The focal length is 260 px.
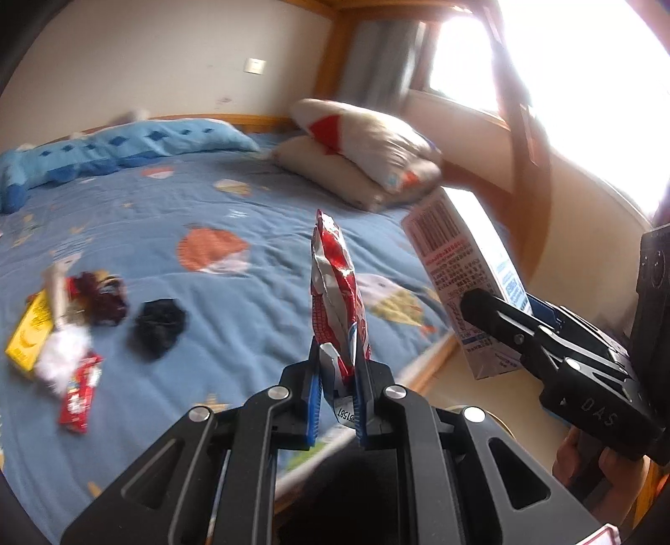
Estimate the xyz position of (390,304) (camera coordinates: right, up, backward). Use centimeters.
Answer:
(9.1, -4.0, -43.0)

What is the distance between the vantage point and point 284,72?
1115 mm

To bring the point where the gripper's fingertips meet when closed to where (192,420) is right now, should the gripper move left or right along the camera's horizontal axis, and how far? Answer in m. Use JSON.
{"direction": "left", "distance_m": 0.044}

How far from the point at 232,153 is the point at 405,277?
0.974 m

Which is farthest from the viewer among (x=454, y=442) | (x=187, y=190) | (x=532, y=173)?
(x=187, y=190)

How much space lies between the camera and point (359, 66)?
43.48 inches

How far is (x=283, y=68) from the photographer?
109.0 cm

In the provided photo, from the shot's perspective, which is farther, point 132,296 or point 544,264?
point 544,264

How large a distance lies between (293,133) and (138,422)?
156.4 cm

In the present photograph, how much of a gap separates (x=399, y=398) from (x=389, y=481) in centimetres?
16.8

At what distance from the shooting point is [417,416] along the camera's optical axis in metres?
0.067

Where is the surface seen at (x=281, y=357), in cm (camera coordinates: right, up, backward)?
(-6.8, -9.5, -30.4)

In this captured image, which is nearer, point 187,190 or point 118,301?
point 118,301

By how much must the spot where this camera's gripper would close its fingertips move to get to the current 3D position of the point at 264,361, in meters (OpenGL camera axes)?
(-0.087, -0.063, -0.162)

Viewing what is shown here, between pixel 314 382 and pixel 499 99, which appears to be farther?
pixel 499 99

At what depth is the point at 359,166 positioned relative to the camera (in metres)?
0.756

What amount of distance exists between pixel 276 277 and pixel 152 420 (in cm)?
28.7

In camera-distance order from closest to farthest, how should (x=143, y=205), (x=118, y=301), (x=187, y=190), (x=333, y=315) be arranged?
(x=333, y=315) < (x=118, y=301) < (x=143, y=205) < (x=187, y=190)

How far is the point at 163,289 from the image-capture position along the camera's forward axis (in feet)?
1.060

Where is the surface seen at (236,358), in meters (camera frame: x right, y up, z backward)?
(-0.119, -0.092, -0.281)

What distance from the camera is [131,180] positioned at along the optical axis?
623mm

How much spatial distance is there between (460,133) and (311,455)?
4.100 ft

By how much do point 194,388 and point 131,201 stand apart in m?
0.610

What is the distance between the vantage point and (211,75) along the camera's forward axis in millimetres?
863

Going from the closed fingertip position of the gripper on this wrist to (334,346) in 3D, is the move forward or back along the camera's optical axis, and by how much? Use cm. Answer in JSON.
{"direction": "back", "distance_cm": 2.1}

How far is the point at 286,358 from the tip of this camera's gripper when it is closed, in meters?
0.194

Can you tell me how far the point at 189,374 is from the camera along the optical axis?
241mm
